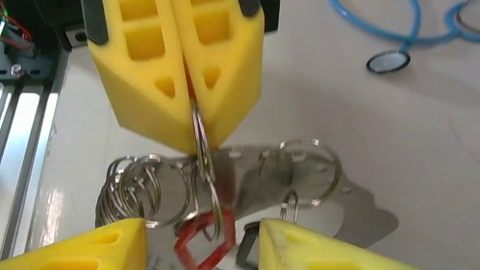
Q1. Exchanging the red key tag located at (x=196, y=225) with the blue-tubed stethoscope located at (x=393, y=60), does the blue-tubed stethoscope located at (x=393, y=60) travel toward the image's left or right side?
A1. left

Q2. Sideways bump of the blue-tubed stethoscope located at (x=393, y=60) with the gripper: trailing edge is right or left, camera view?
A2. left

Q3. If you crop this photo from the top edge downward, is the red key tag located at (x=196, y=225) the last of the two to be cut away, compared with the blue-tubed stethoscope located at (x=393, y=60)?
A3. yes

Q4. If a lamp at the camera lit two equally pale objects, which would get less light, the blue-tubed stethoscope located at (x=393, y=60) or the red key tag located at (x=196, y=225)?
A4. the blue-tubed stethoscope

